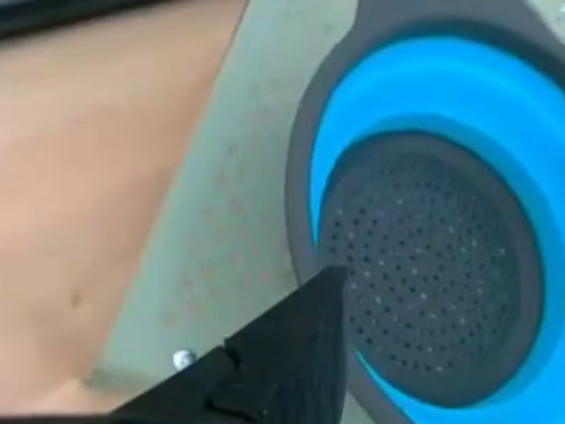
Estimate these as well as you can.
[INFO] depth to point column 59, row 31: 44.2 cm
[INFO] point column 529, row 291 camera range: 31.2 cm
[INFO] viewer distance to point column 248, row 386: 6.7 cm
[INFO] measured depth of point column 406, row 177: 31.0 cm
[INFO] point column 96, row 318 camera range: 39.8 cm
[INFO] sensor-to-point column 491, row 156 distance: 31.4 cm
